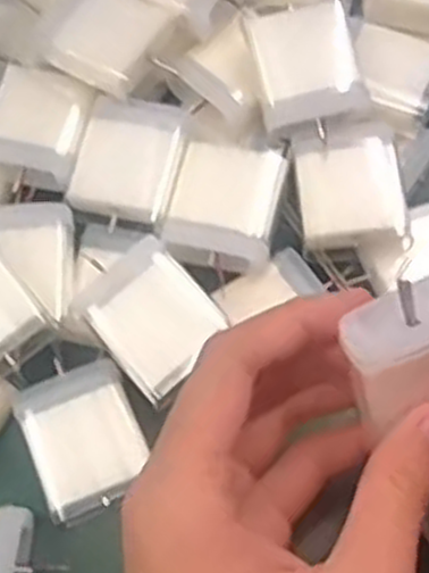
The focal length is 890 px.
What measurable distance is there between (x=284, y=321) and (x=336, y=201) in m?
0.101

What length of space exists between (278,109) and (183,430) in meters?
0.153

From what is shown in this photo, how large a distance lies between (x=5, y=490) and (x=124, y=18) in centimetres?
19.2

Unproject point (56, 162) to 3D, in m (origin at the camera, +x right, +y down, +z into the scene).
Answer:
(-0.063, -0.050, 0.353)

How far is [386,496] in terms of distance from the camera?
244mm

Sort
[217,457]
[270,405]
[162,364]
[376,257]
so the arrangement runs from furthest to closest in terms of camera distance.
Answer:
[376,257], [162,364], [270,405], [217,457]

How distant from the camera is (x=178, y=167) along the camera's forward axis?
353mm

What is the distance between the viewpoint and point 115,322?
0.320 metres

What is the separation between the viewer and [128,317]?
1.050ft

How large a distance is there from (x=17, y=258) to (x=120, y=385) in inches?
2.41

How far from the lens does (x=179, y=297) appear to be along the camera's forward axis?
0.326 metres

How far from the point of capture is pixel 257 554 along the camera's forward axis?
0.233m

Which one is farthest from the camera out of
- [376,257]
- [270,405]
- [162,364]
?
[376,257]

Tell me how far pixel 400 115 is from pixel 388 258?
2.38 inches

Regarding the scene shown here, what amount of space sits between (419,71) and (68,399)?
0.197m

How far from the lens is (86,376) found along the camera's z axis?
0.334 metres

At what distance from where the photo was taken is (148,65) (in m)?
0.354

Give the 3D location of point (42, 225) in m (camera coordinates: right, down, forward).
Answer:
(-0.065, -0.023, 0.335)

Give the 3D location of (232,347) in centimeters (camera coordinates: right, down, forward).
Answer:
(0.5, 1.7, 25.0)

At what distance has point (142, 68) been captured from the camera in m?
0.354

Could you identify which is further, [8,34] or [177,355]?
[8,34]

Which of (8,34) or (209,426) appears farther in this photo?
(8,34)

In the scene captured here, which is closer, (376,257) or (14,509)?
(14,509)
